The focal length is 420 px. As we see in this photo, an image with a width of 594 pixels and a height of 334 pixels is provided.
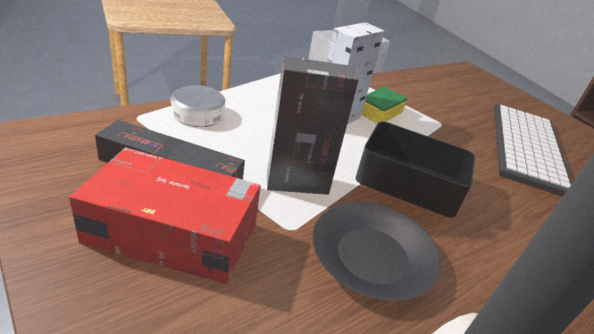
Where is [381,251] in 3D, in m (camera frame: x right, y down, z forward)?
(0.107, 0.106, 0.520)

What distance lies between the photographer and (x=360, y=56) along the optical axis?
2.262 ft

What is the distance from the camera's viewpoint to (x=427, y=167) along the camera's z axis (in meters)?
0.691

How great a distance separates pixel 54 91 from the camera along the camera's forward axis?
6.333ft

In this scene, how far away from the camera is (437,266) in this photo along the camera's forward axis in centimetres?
49.0

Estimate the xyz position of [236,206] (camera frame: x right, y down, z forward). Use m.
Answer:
(-0.064, 0.043, 0.456)

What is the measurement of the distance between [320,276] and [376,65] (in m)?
1.699

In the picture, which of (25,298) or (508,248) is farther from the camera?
(508,248)

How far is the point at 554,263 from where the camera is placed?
0.207 meters

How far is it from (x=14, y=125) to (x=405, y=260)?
1.855 feet

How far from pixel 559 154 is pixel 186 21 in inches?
51.84

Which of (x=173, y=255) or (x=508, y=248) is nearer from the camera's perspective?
(x=173, y=255)

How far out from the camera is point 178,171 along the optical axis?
0.490 m

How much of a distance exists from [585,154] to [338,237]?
0.648 m

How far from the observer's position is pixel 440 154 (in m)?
0.670

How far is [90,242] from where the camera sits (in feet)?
1.528
